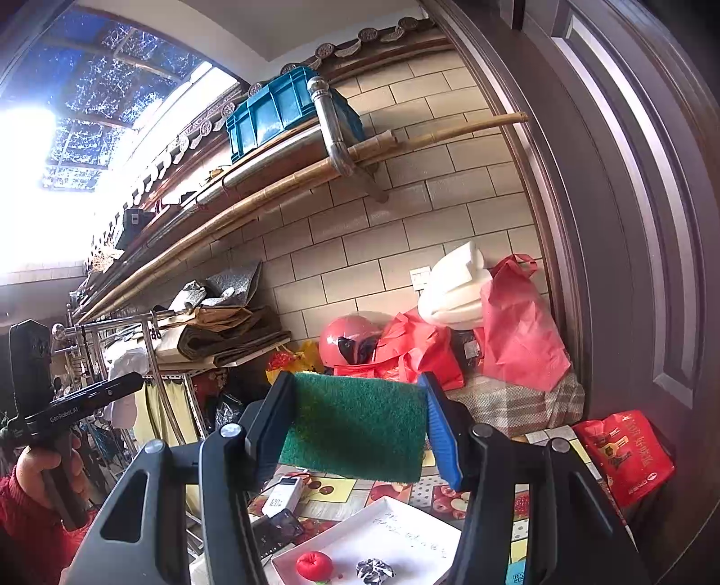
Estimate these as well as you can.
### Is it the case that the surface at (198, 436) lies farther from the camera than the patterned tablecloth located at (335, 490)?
Yes.

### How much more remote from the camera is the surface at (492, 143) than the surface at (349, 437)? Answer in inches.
Approx. 32.0 inches.

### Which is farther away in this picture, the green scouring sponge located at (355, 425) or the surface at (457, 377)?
The surface at (457, 377).

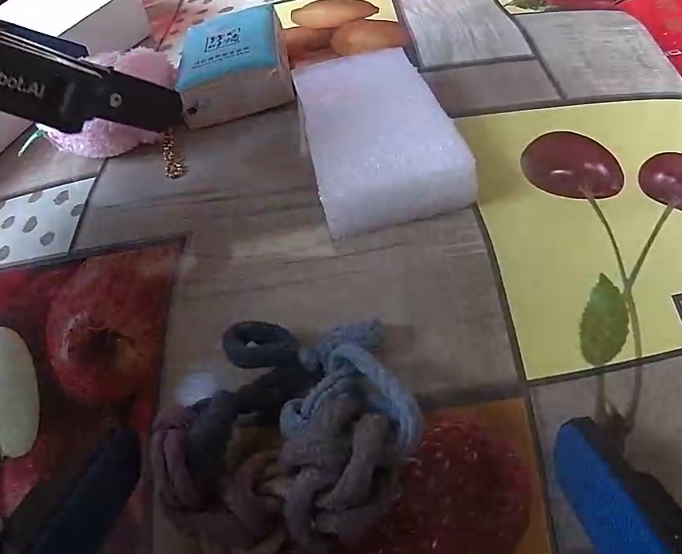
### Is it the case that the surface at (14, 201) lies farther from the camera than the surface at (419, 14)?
No.

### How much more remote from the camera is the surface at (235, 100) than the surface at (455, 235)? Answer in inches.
Approx. 2.0 inches.

